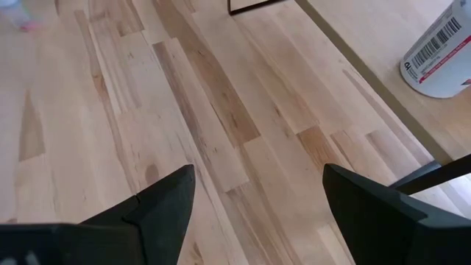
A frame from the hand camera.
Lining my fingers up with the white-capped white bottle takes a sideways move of 130 millimeters to the right.
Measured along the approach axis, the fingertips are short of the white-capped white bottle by 80 millimeters.
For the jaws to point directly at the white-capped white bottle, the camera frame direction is up.
